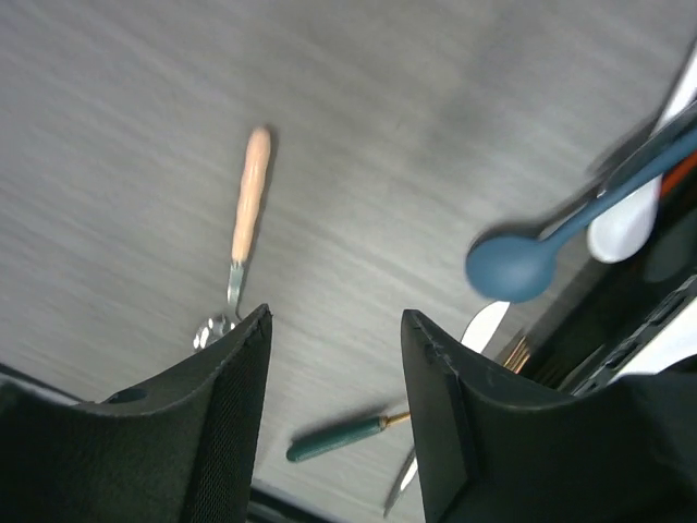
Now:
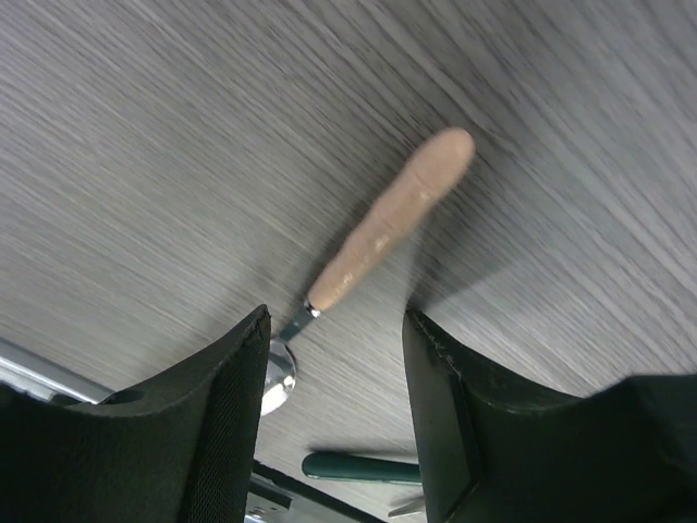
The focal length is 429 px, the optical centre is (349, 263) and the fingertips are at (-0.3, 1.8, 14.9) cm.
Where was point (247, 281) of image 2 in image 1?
[195, 263]
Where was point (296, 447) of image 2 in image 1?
[275, 442]
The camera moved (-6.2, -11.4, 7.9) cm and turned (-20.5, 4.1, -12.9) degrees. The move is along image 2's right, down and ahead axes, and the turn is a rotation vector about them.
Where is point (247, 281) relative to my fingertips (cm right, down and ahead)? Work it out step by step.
Same point in image 1: (195, 263)
Lens distortion: small
With the camera's turn undone = (195, 263) rotated by (20.5, -4.1, 12.9) degrees = (167, 58)
Shift in y = 58 − 281 = -223 px
Pixels from centre = 58 − 263 = -205 px
Depth = (focal length × move down − pixels from centre × move ahead) ÷ shift = (429 × (-11.4) − (-205) × 7.9) ÷ (-223) = (-4890.6 − (-1619.5)) ÷ (-223) = -3271.1 ÷ (-223) = 14.7 cm
Right of the camera = (x − centre x) × depth ÷ focal length = (247 − 349) × 14.7 ÷ 429 = -3.5 cm
Down from the camera = (y − centre y) × depth ÷ focal length = (281 − 263) × 14.7 ÷ 429 = 0.6 cm
Offset = (right, down, depth) − fingertips = (-3.5, 0.6, 14.7) − (-0.3, 1.8, 14.9) = (-3.2, -1.2, -0.2) cm
Between the fingers? maybe
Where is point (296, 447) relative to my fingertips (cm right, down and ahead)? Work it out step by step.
Same point in image 1: (275, 442)
Lens distortion: small
With the camera's turn undone = (275, 442) rotated by (20.5, -4.1, 12.9) degrees = (230, 259)
Shift in y = 259 − 447 = -188 px
Pixels from centre = 259 − 263 = -4 px
Depth = (focal length × move down − pixels from centre × move ahead) ÷ shift = (429 × (-11.4) − (-4) × 7.9) ÷ (-188) = (-4890.6 − (-31.6)) ÷ (-188) = -4859 ÷ (-188) = 25.8 cm
Right of the camera = (x − centre x) × depth ÷ focal length = (296 − 349) × 25.8 ÷ 429 = -3.2 cm
Down from the camera = (y − centre y) × depth ÷ focal length = (447 − 263) × 25.8 ÷ 429 = 11.1 cm
Offset = (right, down, depth) − fingertips = (-3.2, 11.1, 25.8) − (-0.3, 1.8, 14.9) = (-2.9, 9.3, 10.9) cm
Between the fingers? no
